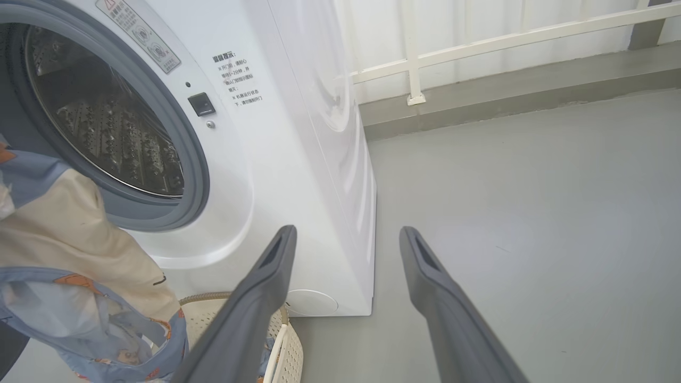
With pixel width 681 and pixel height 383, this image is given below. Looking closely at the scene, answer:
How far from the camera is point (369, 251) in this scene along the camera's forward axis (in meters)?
0.533

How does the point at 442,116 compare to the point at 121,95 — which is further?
the point at 442,116

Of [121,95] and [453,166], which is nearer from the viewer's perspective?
[121,95]

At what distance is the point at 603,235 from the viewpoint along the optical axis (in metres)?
0.493

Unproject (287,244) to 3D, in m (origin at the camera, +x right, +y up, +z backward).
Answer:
(-0.017, -0.018, -0.088)

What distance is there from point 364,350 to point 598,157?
0.761 metres

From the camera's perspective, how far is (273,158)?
0.277 meters

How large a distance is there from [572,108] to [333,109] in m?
0.901

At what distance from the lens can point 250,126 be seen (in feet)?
0.838

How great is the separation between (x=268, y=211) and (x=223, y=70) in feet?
0.560

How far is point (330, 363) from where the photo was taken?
1.501ft

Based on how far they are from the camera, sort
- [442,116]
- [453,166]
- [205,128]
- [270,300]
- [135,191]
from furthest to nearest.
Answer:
[442,116], [453,166], [135,191], [205,128], [270,300]

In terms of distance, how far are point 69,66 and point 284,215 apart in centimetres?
46.1

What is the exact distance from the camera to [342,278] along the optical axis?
410 mm

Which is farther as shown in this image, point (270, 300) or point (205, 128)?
point (205, 128)

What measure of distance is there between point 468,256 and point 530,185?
0.281 metres

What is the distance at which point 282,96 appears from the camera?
0.236 meters

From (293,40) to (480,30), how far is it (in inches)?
34.95

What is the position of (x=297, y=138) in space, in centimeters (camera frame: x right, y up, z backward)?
(-4.0, 5.4, -26.1)

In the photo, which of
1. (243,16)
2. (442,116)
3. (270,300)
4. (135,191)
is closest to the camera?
(270,300)

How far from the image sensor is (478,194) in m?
0.677

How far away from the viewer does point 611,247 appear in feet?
1.541

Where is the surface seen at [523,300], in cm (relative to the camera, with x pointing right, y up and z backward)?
(32.9, -19.1, -44.9)
